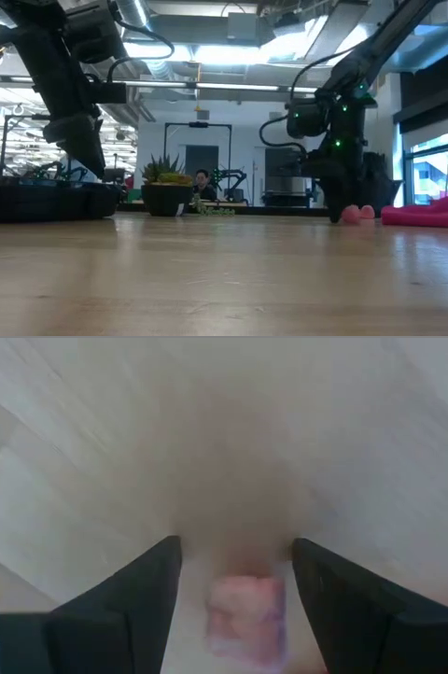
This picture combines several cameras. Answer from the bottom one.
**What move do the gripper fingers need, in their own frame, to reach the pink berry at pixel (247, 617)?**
1 millimeter right, 15 millimeters down, 14 millimeters back.

